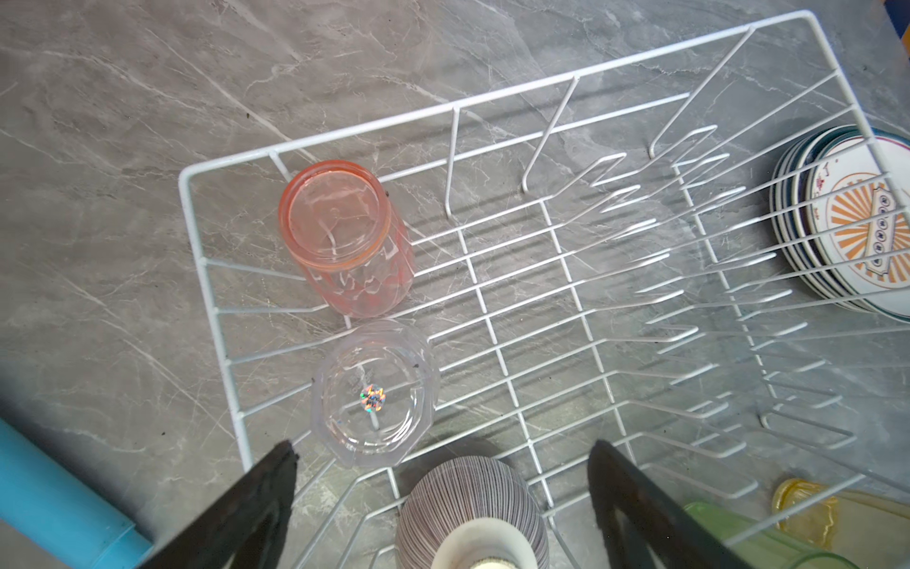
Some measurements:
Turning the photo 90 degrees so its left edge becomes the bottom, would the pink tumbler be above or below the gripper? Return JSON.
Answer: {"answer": "below"}
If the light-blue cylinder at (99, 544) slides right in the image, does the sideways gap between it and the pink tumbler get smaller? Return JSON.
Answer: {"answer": "yes"}
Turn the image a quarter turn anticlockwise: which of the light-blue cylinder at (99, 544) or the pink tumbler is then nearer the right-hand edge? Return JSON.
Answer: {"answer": "the light-blue cylinder"}
